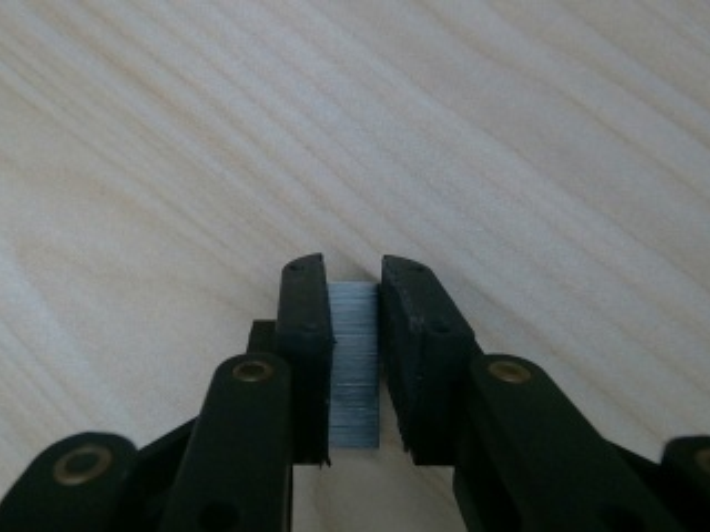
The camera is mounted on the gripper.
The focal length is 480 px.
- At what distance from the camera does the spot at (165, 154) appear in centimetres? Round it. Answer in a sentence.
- I'd say 12 centimetres.
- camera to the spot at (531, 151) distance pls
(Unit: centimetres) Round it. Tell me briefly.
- Roughly 12 centimetres from the viewpoint.
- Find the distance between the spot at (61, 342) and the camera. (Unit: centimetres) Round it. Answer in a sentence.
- The depth is 11 centimetres.
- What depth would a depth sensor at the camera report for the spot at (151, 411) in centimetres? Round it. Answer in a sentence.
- It's 11 centimetres away.
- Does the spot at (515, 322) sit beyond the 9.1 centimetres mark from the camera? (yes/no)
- yes
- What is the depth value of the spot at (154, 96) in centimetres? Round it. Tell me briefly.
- Approximately 12 centimetres.
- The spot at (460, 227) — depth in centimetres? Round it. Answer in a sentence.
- That's 12 centimetres.
